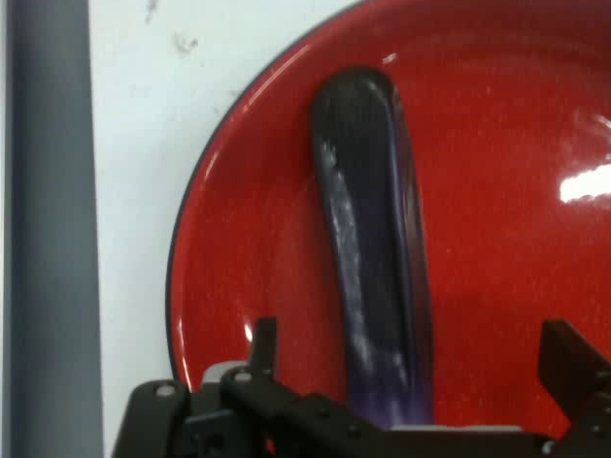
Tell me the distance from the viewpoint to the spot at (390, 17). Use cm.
24.5 cm
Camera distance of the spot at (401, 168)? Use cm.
22.2 cm
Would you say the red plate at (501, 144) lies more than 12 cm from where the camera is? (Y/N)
Y
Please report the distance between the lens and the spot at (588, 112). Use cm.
24.2 cm
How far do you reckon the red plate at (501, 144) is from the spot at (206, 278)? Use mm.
138 mm
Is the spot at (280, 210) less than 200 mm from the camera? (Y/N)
N
